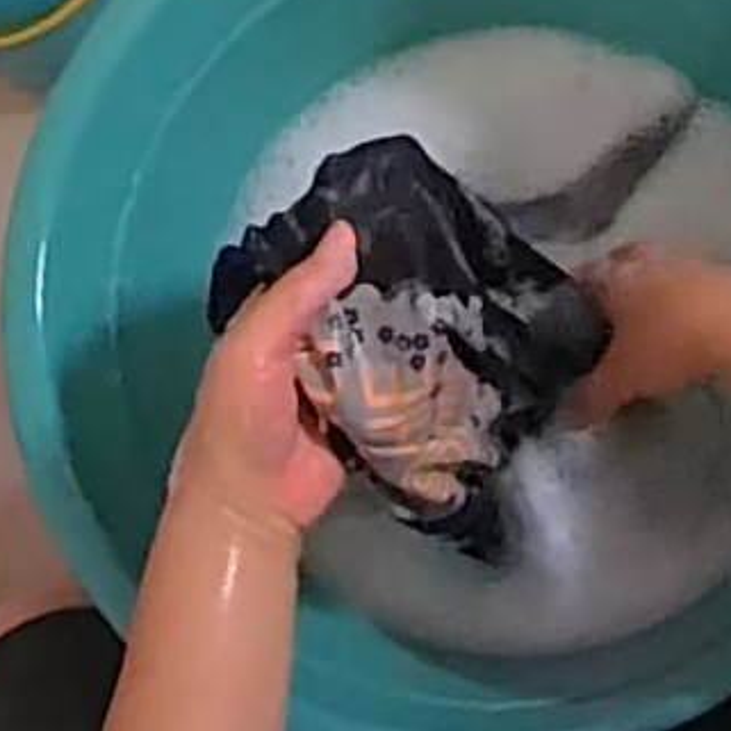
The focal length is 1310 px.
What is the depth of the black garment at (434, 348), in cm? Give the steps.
Opposite edges: (215, 259), (504, 549)
Real size: about 17.4 cm
Size in pixels = sqrt((504 - 215)^2 + (549 - 259)^2) = 409 px
Distance = focal length * real size / size in pixels = 1310 * 17.4 / 409 = 55.7 cm
